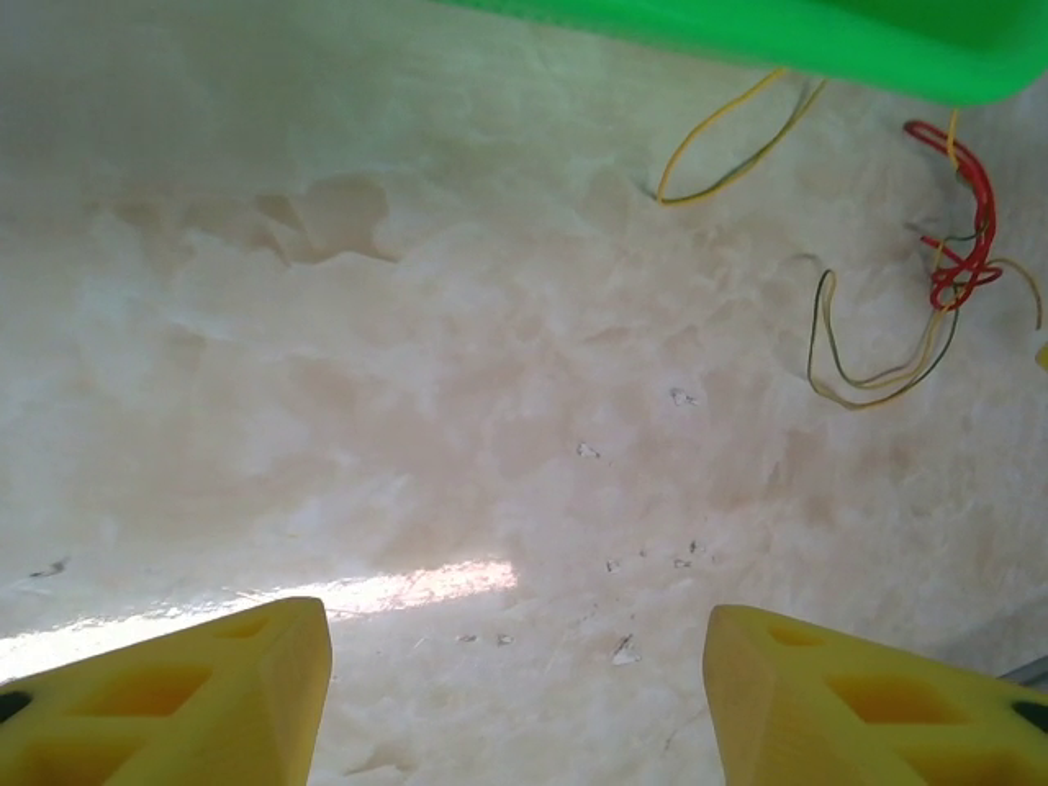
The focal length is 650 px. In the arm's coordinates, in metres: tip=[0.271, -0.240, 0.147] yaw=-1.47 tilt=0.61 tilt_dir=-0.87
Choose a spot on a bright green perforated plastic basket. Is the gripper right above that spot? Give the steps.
Bright green perforated plastic basket: at (940, 49)
Going straight down, the gripper lands at: (310, 458)
Gap right in the picture ≈ 0.152 m
Gap up in the picture ≈ 0.121 m
Picture right, in the arm's axes = (cos(yaw), sin(yaw)) = (cos(-1.47), sin(-1.47)) = (0.101, -0.995)
Picture up, in the arm's axes = (-sin(yaw), cos(yaw)) = (0.995, 0.101)
Move = gap right × picture right + gap up × picture up = 0.152 × (0.101, -0.995) + 0.121 × (0.995, 0.101) = (0.136, -0.139) m
Goal = tip + move = (0.271, -0.240) + (0.136, -0.139) = (0.407, -0.379) m
Length of the move = √(0.136² + (-0.139)²) = 0.194 m
Lined up (within 0.02 m)? 0.194 ≥ 0.02, so no
